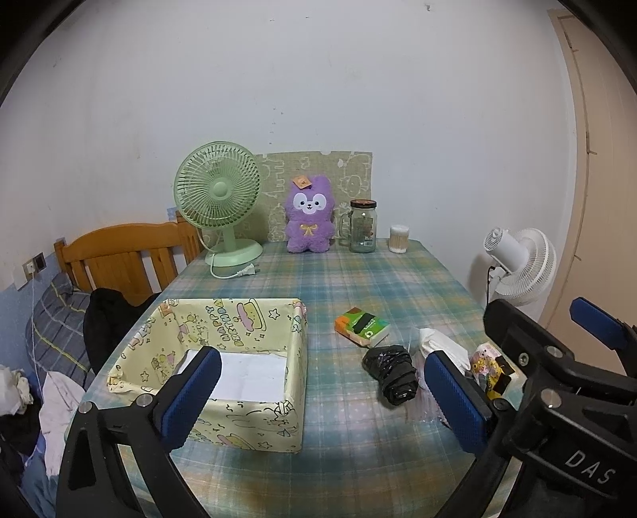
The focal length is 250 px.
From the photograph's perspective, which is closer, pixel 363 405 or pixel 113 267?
pixel 363 405

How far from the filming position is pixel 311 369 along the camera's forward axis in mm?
316

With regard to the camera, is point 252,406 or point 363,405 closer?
point 252,406

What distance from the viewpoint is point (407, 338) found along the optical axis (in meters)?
0.360

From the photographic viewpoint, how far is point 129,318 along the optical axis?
0.691 meters

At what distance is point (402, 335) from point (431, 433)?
175 millimetres

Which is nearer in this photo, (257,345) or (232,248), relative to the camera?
(257,345)

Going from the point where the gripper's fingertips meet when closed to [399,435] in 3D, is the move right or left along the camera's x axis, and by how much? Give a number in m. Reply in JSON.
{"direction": "right", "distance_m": 0.086}

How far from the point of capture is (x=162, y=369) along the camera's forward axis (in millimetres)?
250

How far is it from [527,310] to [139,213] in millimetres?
1805

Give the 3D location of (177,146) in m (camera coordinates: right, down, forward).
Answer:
(-0.460, -0.426, 0.602)

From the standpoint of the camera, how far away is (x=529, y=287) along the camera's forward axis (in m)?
0.551

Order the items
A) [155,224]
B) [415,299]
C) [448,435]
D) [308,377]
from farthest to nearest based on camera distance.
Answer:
[155,224] > [415,299] > [308,377] > [448,435]

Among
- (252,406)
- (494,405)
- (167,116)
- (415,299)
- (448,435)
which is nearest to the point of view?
(494,405)

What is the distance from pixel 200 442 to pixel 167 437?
0.216 m

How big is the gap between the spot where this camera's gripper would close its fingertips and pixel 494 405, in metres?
0.093

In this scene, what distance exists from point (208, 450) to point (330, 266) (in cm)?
47.7

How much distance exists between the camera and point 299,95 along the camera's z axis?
0.563 meters

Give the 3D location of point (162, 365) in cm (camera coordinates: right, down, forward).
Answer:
(-20.3, 11.1, 25.2)

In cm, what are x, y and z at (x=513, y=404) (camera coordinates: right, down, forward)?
(25.5, 16.7, 21.7)

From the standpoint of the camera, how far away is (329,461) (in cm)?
19.8

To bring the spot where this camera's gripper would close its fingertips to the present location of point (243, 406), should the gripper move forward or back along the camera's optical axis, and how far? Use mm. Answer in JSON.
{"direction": "forward", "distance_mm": 29}

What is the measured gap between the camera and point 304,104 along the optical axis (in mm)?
579

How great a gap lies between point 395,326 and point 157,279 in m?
0.863

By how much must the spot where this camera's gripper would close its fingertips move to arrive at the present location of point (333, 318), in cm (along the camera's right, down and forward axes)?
(2.0, 3.3, 28.7)

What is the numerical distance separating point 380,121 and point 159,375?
78.8cm

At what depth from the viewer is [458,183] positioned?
0.690m
